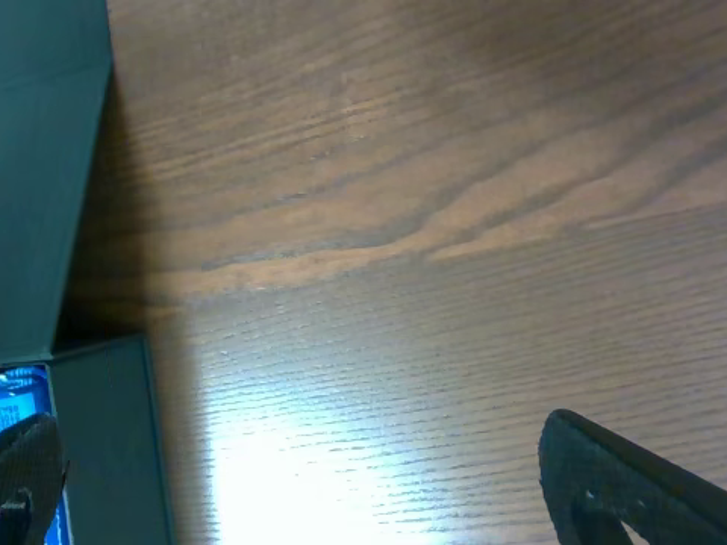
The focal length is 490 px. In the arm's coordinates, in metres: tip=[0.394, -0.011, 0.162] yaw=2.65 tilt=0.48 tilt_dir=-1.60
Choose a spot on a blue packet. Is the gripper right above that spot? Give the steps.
Blue packet: at (17, 391)
Going straight down, the gripper lands at: (369, 336)
Offset right in the image ≈ -0.152 m
Offset up in the image ≈ -0.021 m
Image right, in the arm's axes = (cos(yaw), sin(yaw)) = (cos(2.65), sin(2.65)) = (-0.882, 0.472)
Image up, in the arm's axes = (-sin(yaw), cos(yaw)) = (-0.472, -0.882)
Move = offset right × image right + offset up × image up = -0.152 × (-0.882, 0.472) + (-0.021) × (-0.472, -0.882) = (0.144, -0.053) m
Target = tip + move = (0.394, -0.011) + (0.144, -0.053) = (0.538, -0.064) m
Length of the move = √(0.144² + (-0.053)²) = 0.153 m
Lined up (within 0.02 m)? 0.153 ≥ 0.02, so no
